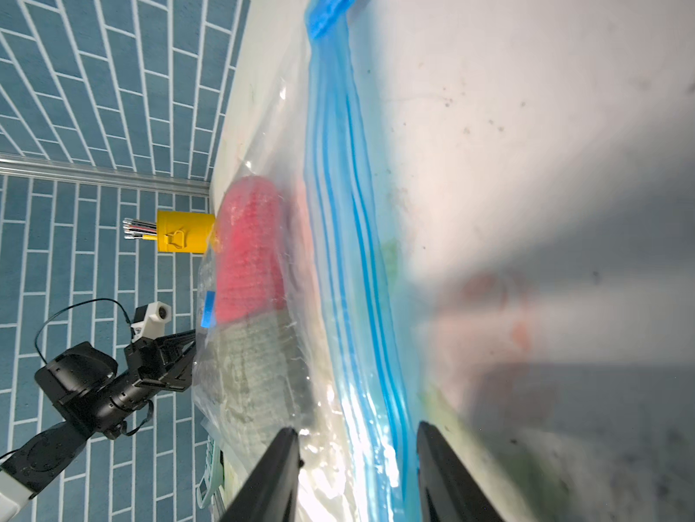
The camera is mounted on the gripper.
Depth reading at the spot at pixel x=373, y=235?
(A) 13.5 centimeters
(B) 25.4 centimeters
(A)
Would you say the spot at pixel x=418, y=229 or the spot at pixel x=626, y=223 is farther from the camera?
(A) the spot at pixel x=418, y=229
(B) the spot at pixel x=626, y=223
(A)
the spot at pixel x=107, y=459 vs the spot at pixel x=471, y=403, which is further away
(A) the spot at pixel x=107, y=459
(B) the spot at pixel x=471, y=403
(A)
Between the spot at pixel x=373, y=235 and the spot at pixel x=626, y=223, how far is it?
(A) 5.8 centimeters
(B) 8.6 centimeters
(B)
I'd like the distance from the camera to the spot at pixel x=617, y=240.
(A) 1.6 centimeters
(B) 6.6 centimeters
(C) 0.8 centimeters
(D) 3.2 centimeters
(B)
